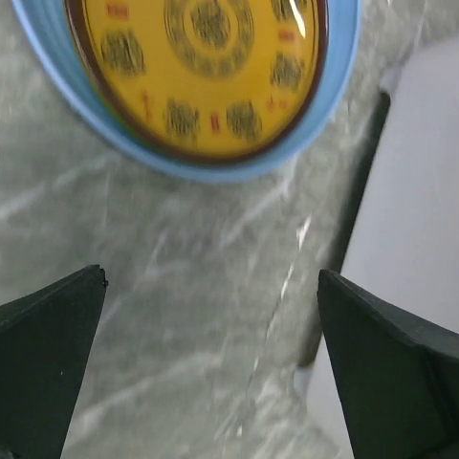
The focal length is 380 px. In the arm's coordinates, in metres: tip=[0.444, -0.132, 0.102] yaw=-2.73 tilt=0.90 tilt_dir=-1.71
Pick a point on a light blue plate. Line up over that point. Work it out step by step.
Light blue plate: at (42, 18)
Spot straight below the gripper: (137, 243)
Gap right in the image ≈ -0.047 m
Gap up in the image ≈ 0.107 m
Image right, in the arm's axes = (cos(yaw), sin(yaw)) = (cos(-2.73), sin(-2.73)) = (-0.916, -0.400)
Image up, in the arm's axes = (-sin(yaw), cos(yaw)) = (0.400, -0.916)
Move = gap right × image right + gap up × image up = -0.047 × (-0.916, -0.400) + 0.107 × (0.400, -0.916) = (0.086, -0.079) m
Goal = tip + move = (0.444, -0.132) + (0.086, -0.079) = (0.530, -0.211) m
Distance to move = √(0.086² + (-0.079)²) = 0.117 m
Already lined up (within 0.02 m)? 0.117 ≥ 0.02, so no
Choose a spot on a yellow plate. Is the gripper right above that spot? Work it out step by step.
Yellow plate: at (212, 78)
Spot straight below the gripper: (137, 243)
Gap right in the image ≈ 0.040 m
Gap up in the image ≈ 0.094 m
Image right, in the arm's axes = (cos(yaw), sin(yaw)) = (cos(-2.73), sin(-2.73)) = (-0.916, -0.400)
Image up, in the arm's axes = (-sin(yaw), cos(yaw)) = (0.400, -0.916)
Move = gap right × image right + gap up × image up = 0.040 × (-0.916, -0.400) + 0.094 × (0.400, -0.916) = (0.001, -0.102) m
Goal = tip + move = (0.444, -0.132) + (0.001, -0.102) = (0.445, -0.234) m
Distance to move = √(0.001² + (-0.102)²) = 0.102 m
Lined up (within 0.02 m)? 0.102 ≥ 0.02, so no
